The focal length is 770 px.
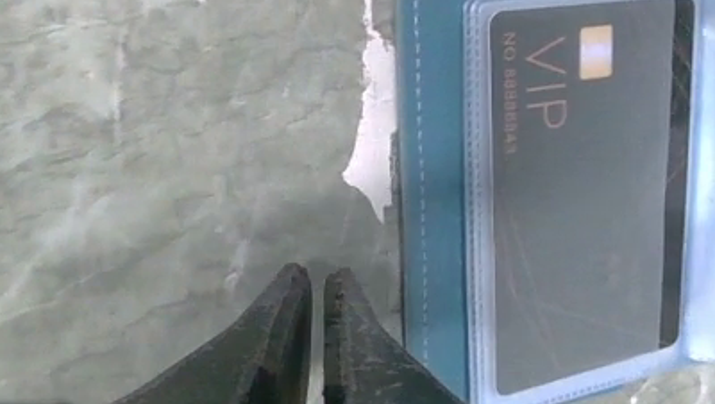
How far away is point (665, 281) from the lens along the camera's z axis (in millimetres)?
189

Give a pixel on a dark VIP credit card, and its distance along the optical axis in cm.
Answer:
(587,186), 17.4 cm

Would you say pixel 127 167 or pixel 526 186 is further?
pixel 526 186

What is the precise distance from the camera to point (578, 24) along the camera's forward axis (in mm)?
164

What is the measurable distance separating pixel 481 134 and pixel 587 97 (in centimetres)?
2.6

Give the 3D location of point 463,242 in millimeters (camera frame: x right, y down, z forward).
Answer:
(23, 9, 169)

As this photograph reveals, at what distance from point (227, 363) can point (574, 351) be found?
11.4 cm

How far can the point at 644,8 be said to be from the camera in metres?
0.17

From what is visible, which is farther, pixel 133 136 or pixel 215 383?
pixel 133 136

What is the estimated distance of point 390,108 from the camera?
16.3 cm

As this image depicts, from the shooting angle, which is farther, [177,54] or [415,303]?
[415,303]

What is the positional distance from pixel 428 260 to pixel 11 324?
0.281ft

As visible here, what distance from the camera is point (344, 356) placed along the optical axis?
9.8 centimetres

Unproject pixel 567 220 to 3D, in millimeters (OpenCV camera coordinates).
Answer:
(47, 4, 174)

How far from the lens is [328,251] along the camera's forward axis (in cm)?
16.6

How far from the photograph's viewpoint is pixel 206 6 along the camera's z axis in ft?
0.48

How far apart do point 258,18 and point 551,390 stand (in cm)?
11.0

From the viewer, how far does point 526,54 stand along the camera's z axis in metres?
0.16
